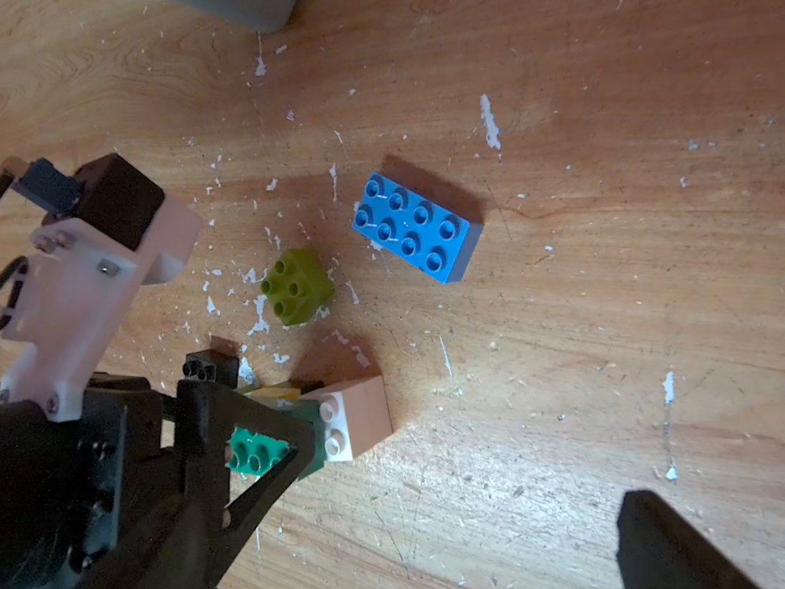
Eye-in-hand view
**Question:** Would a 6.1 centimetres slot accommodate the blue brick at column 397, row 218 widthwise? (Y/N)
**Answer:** Y

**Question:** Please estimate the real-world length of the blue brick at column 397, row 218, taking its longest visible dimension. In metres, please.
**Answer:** 0.065 metres

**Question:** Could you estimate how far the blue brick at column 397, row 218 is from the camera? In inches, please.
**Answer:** 9.8 inches

